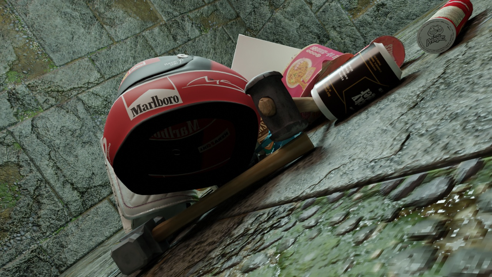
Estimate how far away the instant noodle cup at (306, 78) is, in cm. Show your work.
Endpoints: (348, 53), (309, 124)
Actual size ≈ 17.1 cm
Size in the image = √((348 − 309)² + (124 − 53)²) = 81 px
Focal length ≈ 350 px
Distance = focal length × actual size / size in the image = 350 × 17.1 / 81 = 73.9 cm
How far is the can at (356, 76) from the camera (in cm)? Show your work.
Endpoints: (319, 109), (392, 57)
Actual size ≈ 14.4 cm
Size in the image = √((392 − 319)² + (109 − 57)²) = 90 px
Distance = focal length × actual size / size in the image = 350 × 14.4 / 90 = 56.0 cm
